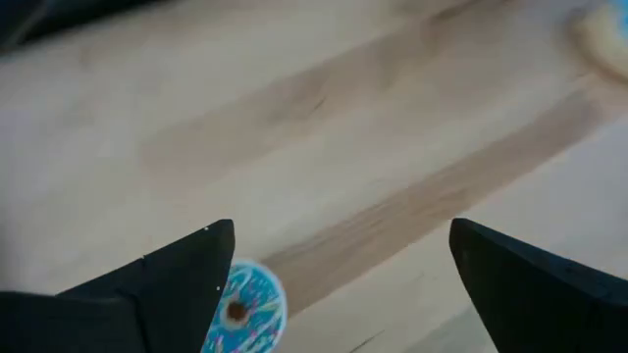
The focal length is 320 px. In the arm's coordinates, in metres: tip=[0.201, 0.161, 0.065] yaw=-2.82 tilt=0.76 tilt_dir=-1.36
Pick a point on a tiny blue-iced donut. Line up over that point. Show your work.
Tiny blue-iced donut: at (247, 327)
Where the gripper would land: (323, 264)
Error right in the image ≈ -0.036 m
Error up in the image ≈ -0.031 m
Image right, in the arm's axes = (cos(yaw), sin(yaw)) = (cos(-2.82), sin(-2.82)) = (-0.949, -0.316)
Image up, in the arm's axes = (-sin(yaw), cos(yaw)) = (0.316, -0.949)
Move = error right · image right + error up · image up = -0.036 · (-0.949, -0.316) + (-0.031) · (0.316, -0.949) = (0.024, 0.041) m
New position = tip + move = (0.201, 0.161) + (0.024, 0.041) = (0.225, 0.202) m
Distance to move = √(0.024² + 0.041²) = 0.048 m
Already lined up (within 0.02 m)? 0.048 ≥ 0.02, so no
